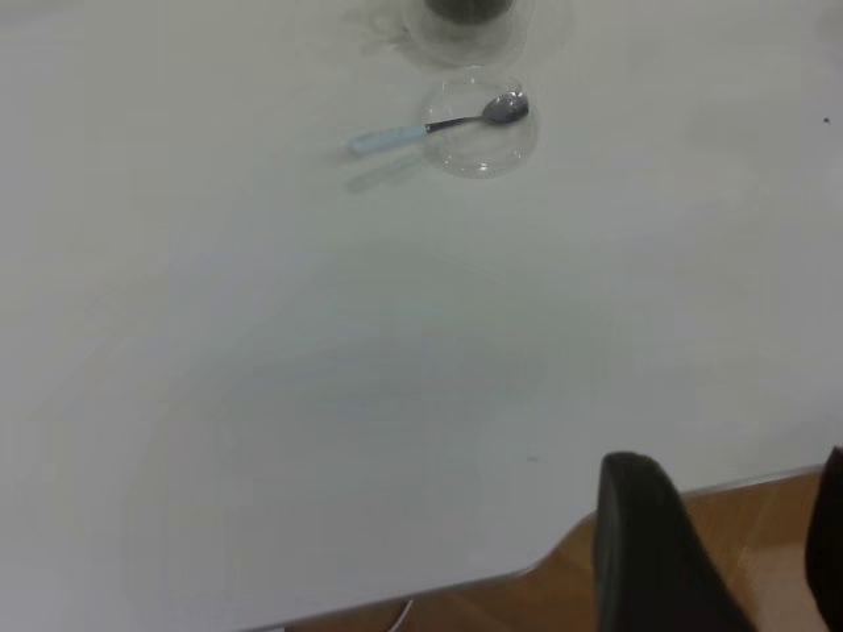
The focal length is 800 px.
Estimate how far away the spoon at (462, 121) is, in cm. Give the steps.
Real size ≈ 13.0 cm
Opposite edges: (353, 153), (528, 102)
Apparent size = sqrt((528 - 353)^2 + (153 - 102)^2) = 182 px
Distance from the camera = focal length * real size / apparent size = 800 * 13.0 / 182 = 57.1 cm
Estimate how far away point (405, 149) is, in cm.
56.7
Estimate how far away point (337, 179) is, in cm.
55.6
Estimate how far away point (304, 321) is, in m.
0.510
